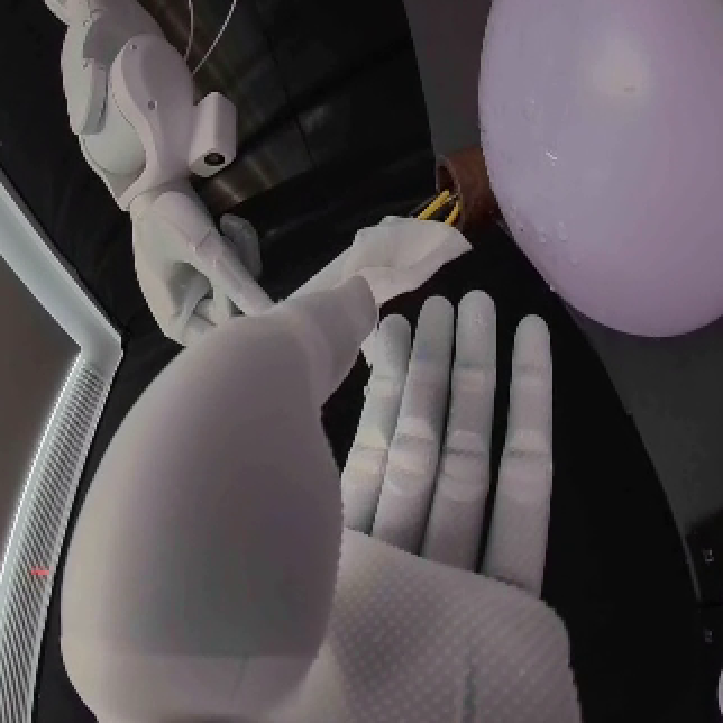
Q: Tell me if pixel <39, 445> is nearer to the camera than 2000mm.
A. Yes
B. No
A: A. Yes
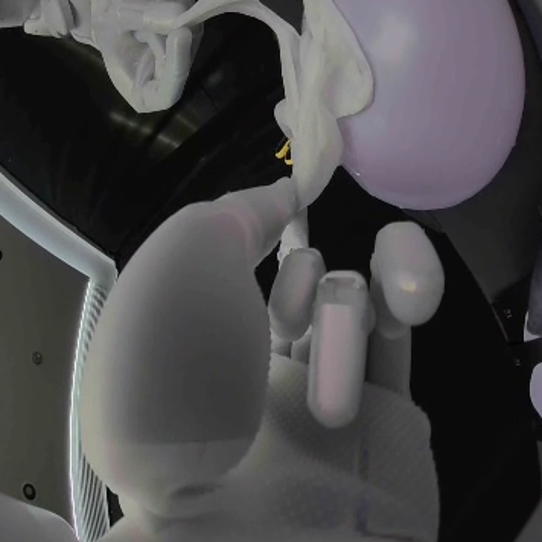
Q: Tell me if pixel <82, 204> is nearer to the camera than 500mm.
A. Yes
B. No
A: B. No
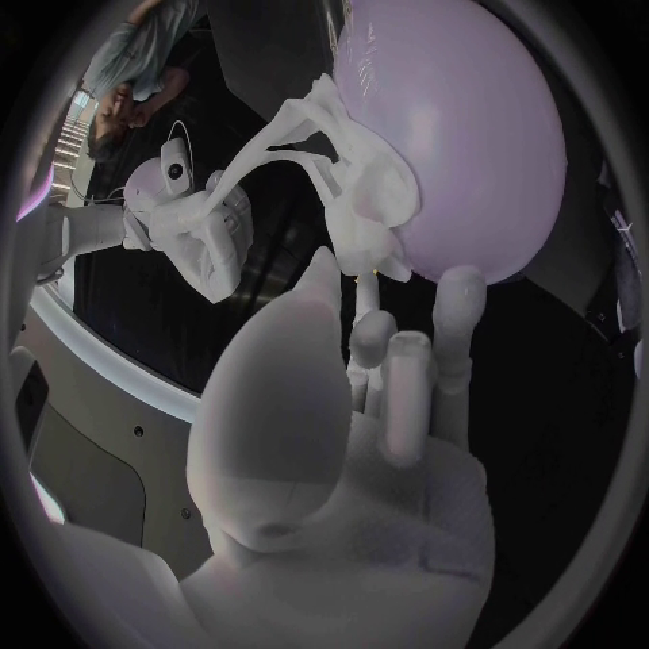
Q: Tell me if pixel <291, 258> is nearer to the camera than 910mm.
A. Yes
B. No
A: B. No
